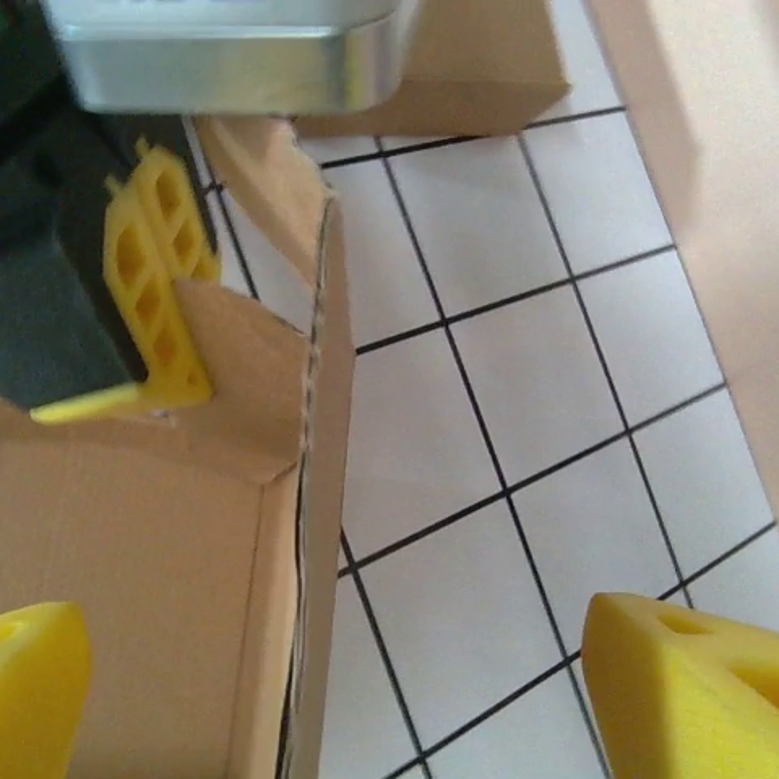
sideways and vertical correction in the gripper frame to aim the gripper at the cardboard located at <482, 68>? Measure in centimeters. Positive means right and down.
8.1, -7.7

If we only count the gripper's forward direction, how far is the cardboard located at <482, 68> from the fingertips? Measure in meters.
0.297

